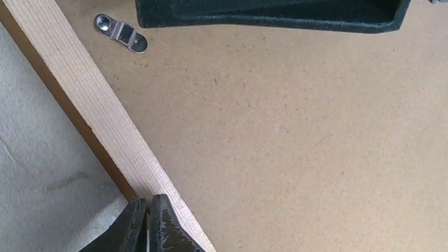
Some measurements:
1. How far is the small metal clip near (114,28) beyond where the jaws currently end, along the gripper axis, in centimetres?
4.9 cm
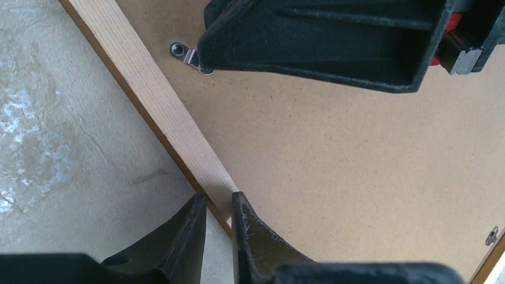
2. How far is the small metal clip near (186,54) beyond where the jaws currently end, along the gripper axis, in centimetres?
4.7 cm
